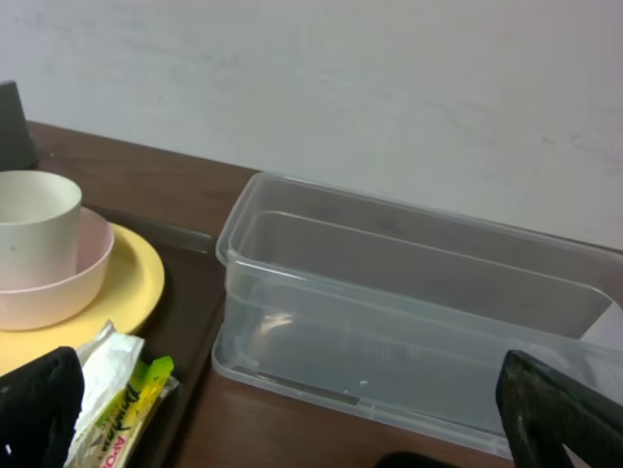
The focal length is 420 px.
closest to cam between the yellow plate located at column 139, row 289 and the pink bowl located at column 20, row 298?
pink bowl

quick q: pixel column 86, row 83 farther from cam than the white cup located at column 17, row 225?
yes

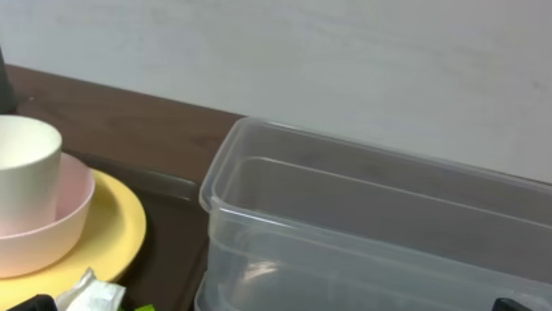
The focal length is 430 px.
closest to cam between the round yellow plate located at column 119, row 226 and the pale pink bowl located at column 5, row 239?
pale pink bowl

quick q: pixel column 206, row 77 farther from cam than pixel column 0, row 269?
yes

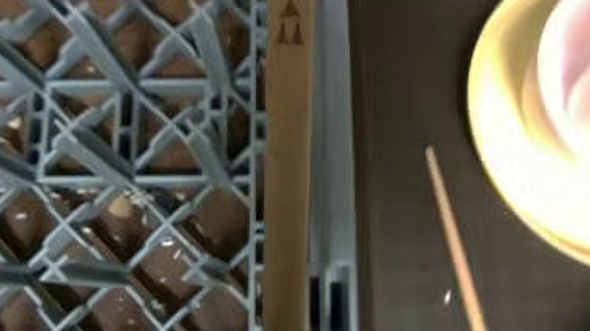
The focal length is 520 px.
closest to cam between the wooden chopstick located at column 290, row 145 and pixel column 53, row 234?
wooden chopstick located at column 290, row 145

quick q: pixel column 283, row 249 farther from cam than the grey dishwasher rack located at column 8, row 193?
no

